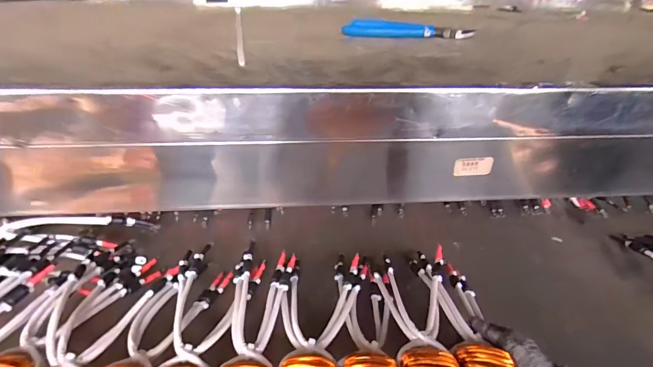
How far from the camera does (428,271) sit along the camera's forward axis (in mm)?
581

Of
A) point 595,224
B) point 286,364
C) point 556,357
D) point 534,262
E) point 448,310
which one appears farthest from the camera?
point 595,224

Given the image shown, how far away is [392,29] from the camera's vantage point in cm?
42.1

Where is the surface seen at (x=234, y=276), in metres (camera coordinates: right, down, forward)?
(-0.147, 0.149, 0.568)

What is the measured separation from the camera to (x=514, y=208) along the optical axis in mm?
827

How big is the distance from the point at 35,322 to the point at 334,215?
504 millimetres

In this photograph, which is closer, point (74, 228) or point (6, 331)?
point (6, 331)

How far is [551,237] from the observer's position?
0.74 m

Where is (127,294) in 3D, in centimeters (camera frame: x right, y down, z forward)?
(-30.6, 17.2, 54.6)

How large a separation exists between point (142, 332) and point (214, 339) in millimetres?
105

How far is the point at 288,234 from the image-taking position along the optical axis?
75.0cm

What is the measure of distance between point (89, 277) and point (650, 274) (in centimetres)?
97.5

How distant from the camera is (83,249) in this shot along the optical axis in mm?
609

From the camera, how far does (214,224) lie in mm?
744

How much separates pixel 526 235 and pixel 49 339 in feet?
2.68

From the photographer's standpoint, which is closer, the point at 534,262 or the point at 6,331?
the point at 6,331

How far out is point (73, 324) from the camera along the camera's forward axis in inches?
17.75

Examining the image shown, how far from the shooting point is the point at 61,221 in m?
0.66

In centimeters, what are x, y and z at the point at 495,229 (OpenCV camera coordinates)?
(36.1, 9.8, 75.6)

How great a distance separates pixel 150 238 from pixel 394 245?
495 millimetres

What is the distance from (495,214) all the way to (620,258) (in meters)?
0.23

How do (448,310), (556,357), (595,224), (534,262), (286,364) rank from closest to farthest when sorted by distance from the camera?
1. (286,364)
2. (448,310)
3. (556,357)
4. (534,262)
5. (595,224)

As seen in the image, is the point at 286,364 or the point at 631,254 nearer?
the point at 286,364
